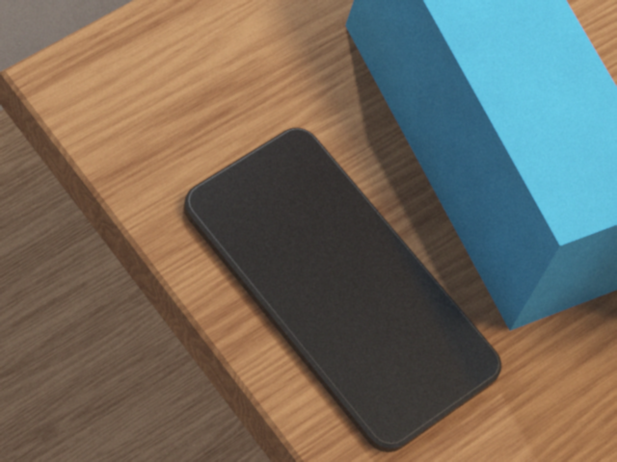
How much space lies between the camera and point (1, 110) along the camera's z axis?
73.95 inches

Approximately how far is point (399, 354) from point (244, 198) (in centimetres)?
9.9

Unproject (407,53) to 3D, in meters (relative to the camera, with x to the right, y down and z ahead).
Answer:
(0.044, -0.080, 0.991)

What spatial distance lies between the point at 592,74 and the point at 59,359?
2.979 ft

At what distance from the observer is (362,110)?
1.027 m

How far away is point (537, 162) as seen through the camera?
3.047 feet

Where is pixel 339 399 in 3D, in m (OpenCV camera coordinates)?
(0.013, 0.073, 0.952)

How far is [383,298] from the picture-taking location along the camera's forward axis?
0.975 meters

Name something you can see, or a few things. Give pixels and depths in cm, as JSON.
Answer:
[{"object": "phone", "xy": [342, 289], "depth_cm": 97.4}]

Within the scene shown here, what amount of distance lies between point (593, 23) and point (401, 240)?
0.163 metres

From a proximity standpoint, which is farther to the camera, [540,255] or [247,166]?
[247,166]

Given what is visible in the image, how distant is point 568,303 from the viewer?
3.251 ft

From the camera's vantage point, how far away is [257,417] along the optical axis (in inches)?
37.66

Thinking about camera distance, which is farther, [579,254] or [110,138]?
[110,138]

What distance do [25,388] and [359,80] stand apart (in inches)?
31.48

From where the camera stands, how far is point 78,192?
1001 millimetres

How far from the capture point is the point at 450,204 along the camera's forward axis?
3.287 ft
